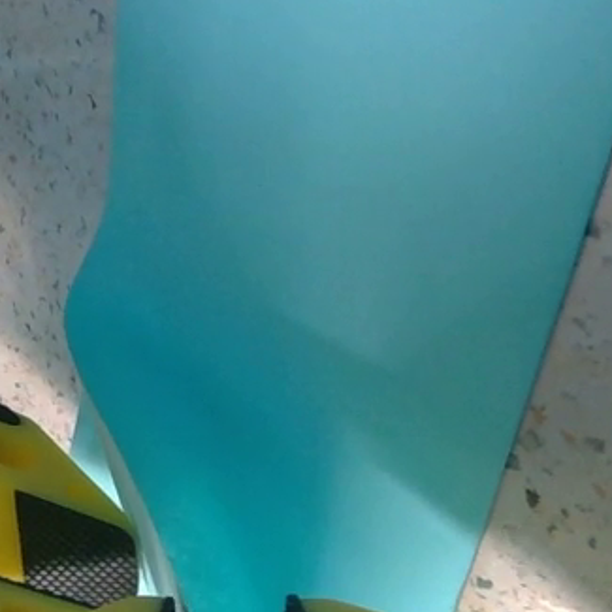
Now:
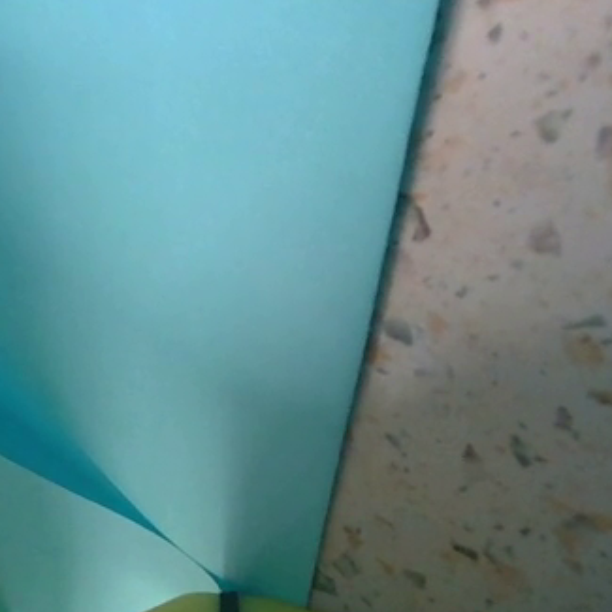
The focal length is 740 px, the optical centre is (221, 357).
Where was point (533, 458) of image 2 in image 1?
out of view
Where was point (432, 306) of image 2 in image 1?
out of view
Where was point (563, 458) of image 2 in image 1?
out of view
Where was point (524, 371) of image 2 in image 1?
out of view
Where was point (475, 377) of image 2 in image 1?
out of view
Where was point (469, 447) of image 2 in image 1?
out of view
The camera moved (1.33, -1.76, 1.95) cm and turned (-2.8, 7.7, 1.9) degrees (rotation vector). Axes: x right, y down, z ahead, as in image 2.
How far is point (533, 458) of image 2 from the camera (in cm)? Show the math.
Same point in image 1: out of view, so can't triangulate
Depth by eye ≈ 6.3 cm
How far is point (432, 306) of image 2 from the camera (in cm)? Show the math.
Same point in image 1: out of view, so can't triangulate
Depth by eye ≈ 6.5 cm
